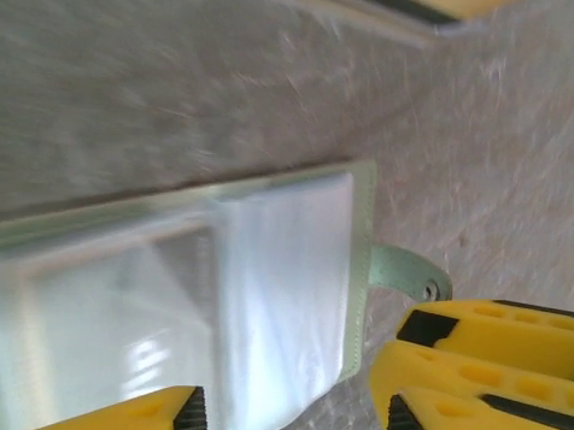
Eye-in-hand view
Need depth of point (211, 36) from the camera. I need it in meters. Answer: The camera is 0.140 meters from point (211, 36).
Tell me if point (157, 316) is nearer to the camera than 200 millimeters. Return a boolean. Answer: True
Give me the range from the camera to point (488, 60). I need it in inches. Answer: Somewhere near 10.2 inches.
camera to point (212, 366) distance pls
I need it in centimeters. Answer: 16.1 centimeters or so.
